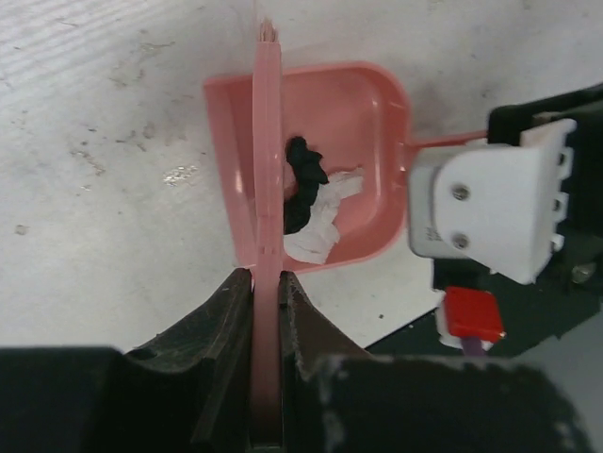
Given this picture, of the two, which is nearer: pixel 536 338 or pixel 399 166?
pixel 399 166

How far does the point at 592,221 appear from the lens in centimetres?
18.6

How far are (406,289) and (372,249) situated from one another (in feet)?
0.271

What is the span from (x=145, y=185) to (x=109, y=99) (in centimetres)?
5.5

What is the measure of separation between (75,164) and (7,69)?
59mm

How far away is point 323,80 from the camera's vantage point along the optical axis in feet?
0.880

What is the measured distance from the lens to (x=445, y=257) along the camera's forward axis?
0.167 metres

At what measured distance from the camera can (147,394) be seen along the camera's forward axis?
4.4 cm

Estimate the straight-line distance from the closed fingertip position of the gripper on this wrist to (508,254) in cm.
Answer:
9.0

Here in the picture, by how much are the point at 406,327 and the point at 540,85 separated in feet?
0.768

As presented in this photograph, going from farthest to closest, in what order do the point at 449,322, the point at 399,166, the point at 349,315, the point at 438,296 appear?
the point at 438,296 → the point at 349,315 → the point at 399,166 → the point at 449,322

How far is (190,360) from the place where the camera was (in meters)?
0.069

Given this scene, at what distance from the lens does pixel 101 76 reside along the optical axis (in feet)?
0.733

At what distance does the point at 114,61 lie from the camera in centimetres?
22.3

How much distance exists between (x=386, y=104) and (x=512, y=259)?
165 mm

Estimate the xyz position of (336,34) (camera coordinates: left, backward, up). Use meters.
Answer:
(-0.022, -0.261, 0.122)

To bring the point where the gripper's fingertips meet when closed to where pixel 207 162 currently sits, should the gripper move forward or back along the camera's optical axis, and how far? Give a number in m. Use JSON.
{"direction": "forward", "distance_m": 0.115}

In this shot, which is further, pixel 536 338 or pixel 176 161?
pixel 536 338

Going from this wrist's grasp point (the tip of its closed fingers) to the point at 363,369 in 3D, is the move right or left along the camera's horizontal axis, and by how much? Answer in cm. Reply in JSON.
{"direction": "right", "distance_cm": 1.8}

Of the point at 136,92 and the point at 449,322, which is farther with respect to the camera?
the point at 136,92

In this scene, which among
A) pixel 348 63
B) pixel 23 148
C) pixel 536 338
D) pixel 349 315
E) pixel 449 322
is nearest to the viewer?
pixel 449 322

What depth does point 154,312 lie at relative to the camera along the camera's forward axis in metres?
0.293

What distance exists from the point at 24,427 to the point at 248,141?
0.817 ft

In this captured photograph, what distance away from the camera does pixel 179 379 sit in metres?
0.049

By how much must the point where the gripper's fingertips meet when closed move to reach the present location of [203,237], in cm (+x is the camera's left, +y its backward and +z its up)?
(5.6, -13.5, 1.1)

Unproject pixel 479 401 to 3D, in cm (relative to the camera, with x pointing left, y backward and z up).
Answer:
(-1.4, -3.2, -1.3)

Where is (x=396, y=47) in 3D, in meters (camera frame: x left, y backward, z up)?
(-0.063, -0.278, 0.120)
